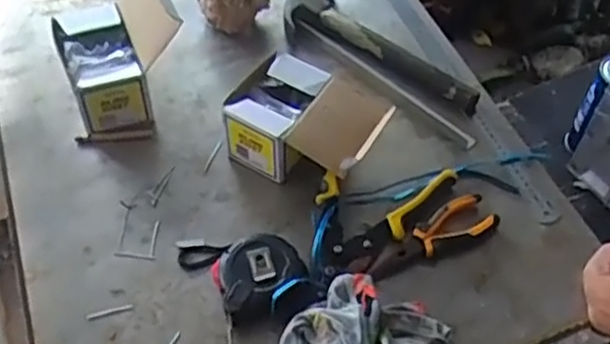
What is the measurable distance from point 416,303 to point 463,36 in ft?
4.681

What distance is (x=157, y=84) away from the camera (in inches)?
34.64

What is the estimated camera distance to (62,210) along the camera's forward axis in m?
0.778

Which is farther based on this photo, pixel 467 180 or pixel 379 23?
pixel 379 23

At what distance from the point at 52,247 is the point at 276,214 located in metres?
0.233

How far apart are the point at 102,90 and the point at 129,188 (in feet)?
0.368

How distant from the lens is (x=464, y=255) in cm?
75.4

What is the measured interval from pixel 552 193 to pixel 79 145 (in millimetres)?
551

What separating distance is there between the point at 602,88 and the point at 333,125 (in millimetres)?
439

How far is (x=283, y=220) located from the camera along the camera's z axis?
0.788 meters

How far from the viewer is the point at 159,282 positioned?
73.5 cm

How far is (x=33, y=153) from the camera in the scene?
810 millimetres

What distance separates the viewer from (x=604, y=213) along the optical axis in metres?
1.000

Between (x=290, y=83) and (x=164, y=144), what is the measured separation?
0.169 meters

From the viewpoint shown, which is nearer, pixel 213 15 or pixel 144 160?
pixel 144 160

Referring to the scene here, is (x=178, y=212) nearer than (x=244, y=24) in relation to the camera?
Yes

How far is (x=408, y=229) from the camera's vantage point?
75.7 cm

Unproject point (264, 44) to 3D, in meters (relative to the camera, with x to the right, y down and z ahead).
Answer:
(-0.054, -0.171, 0.962)

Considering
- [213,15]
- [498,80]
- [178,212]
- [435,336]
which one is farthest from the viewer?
[498,80]

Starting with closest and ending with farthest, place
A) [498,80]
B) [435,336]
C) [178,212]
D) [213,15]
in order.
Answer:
[435,336] → [178,212] → [213,15] → [498,80]

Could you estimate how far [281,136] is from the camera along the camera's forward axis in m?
0.757

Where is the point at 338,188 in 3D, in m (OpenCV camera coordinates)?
(0.037, 0.018, 0.776)

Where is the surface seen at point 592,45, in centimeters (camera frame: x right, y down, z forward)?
(85.0, -37.3, 204.0)
